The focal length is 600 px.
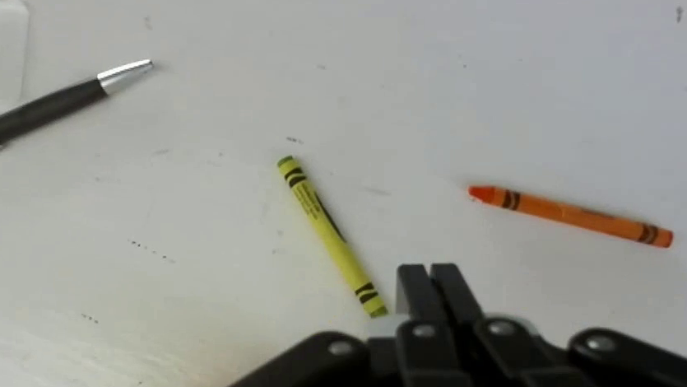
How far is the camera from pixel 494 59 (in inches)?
11.40

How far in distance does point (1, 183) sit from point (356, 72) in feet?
0.562

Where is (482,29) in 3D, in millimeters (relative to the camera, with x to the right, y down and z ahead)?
(66, -77, 293)

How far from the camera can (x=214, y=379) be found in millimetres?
255

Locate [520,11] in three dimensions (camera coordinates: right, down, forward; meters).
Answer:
(0.084, -0.086, 0.295)

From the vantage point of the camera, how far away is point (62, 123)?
0.915 feet

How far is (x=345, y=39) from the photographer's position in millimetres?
291

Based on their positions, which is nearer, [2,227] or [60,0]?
[2,227]

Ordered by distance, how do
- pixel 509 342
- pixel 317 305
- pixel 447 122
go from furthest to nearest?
pixel 447 122 → pixel 317 305 → pixel 509 342

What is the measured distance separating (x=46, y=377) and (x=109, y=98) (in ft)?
0.423

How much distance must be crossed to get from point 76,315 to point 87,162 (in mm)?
70

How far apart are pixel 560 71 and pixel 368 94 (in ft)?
0.296

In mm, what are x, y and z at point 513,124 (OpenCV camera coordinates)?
(78, -31, 282)

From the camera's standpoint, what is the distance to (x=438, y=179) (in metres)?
0.276

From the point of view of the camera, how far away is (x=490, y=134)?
0.281 meters

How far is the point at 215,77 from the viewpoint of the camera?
0.285 meters

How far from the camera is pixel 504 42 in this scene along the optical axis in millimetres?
292

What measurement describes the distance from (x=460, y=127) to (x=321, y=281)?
9.5 cm

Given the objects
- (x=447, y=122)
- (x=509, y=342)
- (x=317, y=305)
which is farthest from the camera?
(x=447, y=122)

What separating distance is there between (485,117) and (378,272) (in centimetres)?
8.7

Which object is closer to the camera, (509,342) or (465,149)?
(509,342)

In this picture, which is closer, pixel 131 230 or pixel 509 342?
pixel 509 342

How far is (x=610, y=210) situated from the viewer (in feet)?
0.898
